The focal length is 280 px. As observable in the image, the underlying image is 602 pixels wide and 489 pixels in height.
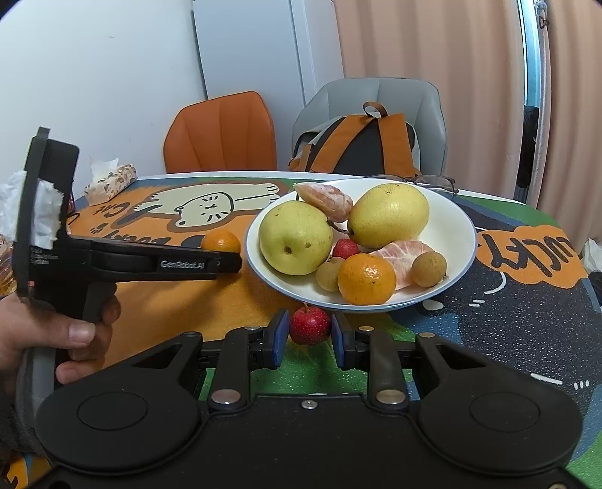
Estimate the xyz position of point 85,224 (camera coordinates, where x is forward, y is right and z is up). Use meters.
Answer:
(0.469, -0.491, 0.052)

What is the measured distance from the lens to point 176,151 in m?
1.006

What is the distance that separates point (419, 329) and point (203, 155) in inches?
43.57

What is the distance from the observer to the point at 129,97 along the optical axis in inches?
31.03

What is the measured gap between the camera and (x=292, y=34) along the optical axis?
2.726 ft

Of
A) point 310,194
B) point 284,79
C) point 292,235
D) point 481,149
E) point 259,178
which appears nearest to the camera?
point 292,235

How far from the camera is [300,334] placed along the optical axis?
131 mm

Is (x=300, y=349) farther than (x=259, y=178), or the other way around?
(x=259, y=178)

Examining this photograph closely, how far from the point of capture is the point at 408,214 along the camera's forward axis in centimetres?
22.7

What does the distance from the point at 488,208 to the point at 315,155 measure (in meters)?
0.473

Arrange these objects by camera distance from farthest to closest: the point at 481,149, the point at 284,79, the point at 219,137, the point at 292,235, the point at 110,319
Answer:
1. the point at 481,149
2. the point at 219,137
3. the point at 284,79
4. the point at 292,235
5. the point at 110,319

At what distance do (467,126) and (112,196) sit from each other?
146.9 centimetres

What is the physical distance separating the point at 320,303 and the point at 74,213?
750 millimetres

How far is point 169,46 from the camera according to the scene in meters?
0.859

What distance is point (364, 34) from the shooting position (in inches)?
42.77

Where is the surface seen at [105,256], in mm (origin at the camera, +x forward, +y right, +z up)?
(121, -109, -4)

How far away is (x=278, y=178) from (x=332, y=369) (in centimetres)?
37.6

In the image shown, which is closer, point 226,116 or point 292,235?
point 292,235

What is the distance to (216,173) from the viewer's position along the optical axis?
1.852ft

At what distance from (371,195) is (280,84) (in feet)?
3.148

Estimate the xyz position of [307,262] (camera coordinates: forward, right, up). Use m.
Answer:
(0.211, -0.001, -0.011)

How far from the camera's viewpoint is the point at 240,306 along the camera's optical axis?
233mm

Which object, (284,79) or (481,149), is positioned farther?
(481,149)
